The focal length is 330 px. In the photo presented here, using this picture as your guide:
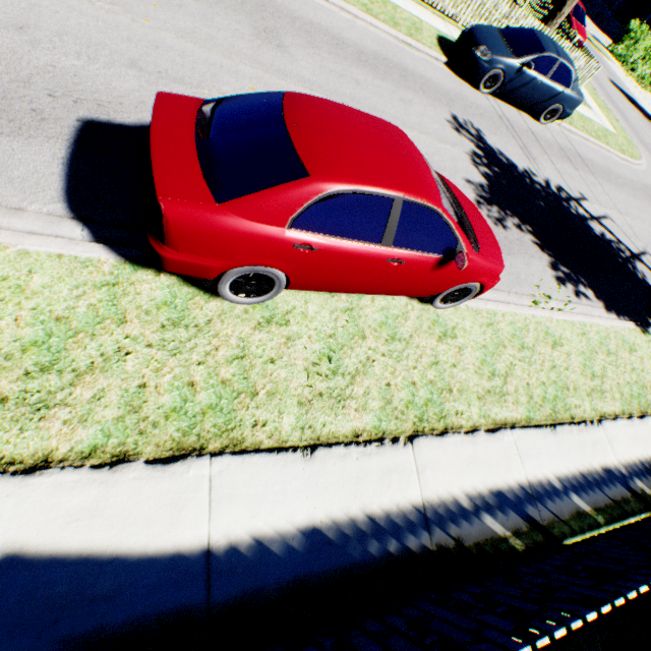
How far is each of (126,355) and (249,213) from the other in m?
1.72

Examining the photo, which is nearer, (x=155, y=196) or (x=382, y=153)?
(x=155, y=196)

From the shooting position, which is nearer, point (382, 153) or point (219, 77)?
point (382, 153)

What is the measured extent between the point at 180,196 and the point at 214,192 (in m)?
0.27

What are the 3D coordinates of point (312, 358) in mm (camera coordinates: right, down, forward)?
(-147, 382, 3764)

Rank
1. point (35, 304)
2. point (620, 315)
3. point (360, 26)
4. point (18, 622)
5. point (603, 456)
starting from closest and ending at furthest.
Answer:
point (18, 622) < point (35, 304) < point (603, 456) < point (620, 315) < point (360, 26)

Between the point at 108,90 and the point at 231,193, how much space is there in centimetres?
334

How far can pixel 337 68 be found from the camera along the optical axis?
7172 mm

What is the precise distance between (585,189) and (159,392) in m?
13.6

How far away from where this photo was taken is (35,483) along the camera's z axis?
2387 mm

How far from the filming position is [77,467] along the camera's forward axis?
8.27ft

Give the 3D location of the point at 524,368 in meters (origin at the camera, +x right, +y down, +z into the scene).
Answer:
(3.23, 0.70, 5.28)

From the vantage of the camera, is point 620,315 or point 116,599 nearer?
point 116,599

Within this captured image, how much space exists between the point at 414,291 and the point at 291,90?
4688mm

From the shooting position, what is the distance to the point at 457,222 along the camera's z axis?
377 centimetres

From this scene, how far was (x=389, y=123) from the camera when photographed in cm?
378

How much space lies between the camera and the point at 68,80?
4.12 metres

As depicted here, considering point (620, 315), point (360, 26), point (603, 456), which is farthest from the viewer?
point (360, 26)

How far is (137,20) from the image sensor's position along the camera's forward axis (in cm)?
512

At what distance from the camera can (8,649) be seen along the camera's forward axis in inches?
79.8

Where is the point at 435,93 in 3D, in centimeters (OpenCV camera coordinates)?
(302, -637, 891)

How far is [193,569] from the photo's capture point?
8.37ft

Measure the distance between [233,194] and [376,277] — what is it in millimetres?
1799
